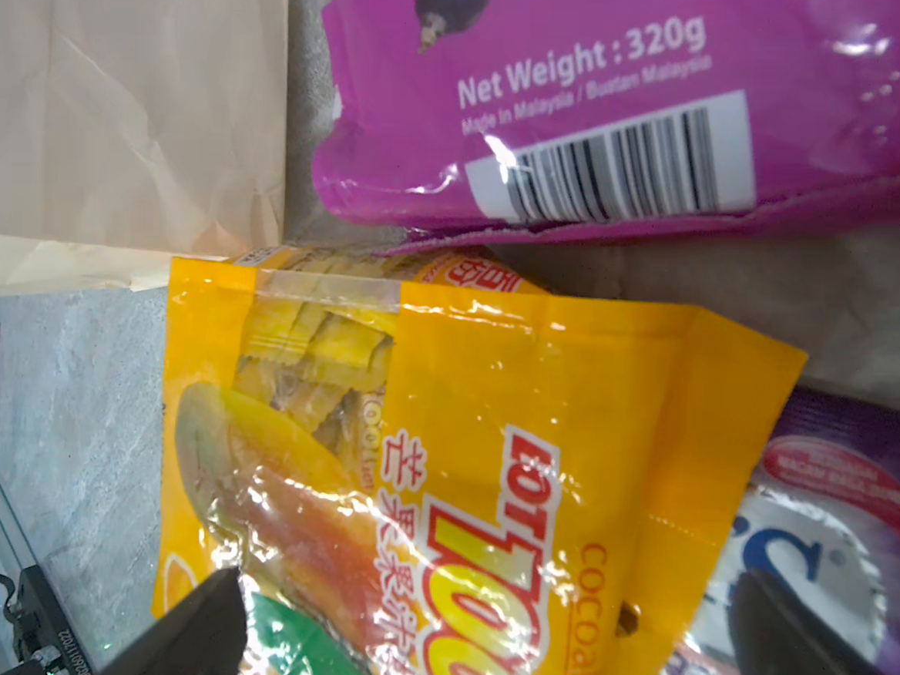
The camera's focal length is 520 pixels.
Moving the yellow mango packet near <469, 451> over to the purple grape packet near <735, 24> requires a horizontal shift in the frame to the right.
In this shot, the vertical image direction of the purple grape packet near <735, 24> with respect to the yellow mango packet near <469, 451> is up.
